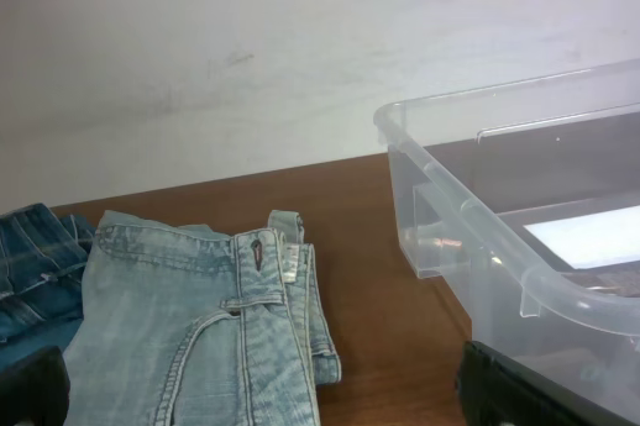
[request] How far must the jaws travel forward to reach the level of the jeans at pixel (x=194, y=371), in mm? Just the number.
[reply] 127
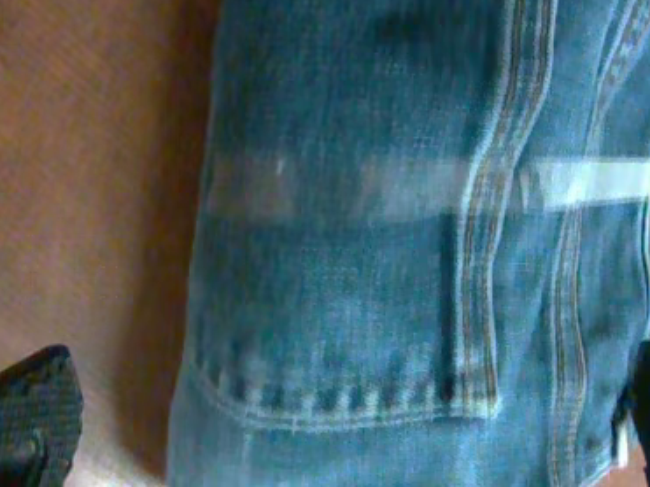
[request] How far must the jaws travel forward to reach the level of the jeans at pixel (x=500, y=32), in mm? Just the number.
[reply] 46
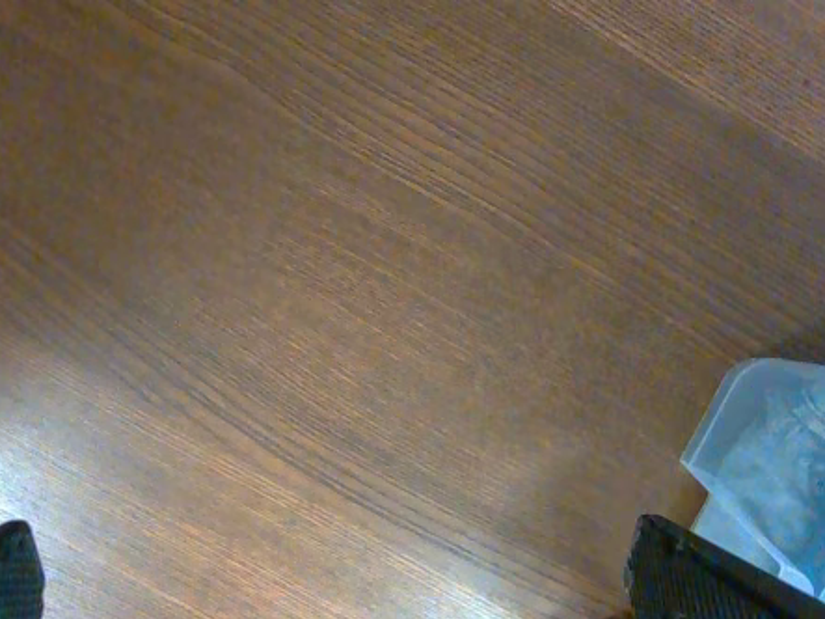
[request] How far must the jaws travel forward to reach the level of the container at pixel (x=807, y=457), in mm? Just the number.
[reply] 131
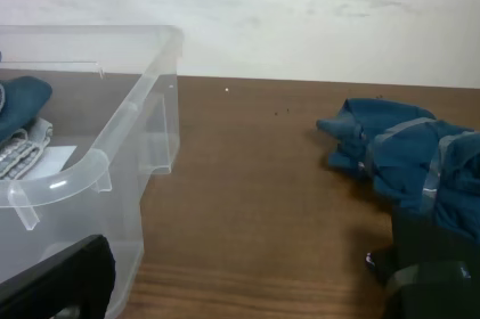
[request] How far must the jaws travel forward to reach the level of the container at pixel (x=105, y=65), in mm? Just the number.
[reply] 315
